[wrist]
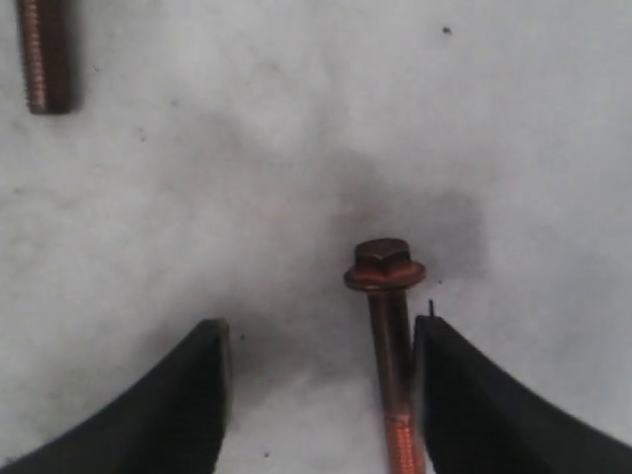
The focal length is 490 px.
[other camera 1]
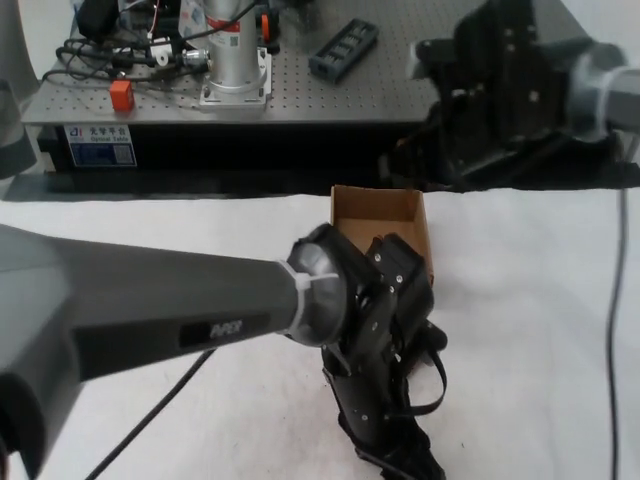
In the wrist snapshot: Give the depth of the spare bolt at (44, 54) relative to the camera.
105 mm
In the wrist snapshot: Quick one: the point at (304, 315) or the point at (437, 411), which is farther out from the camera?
The point at (304, 315)
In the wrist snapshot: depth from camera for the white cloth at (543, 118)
139 mm
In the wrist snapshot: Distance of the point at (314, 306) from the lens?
129 mm
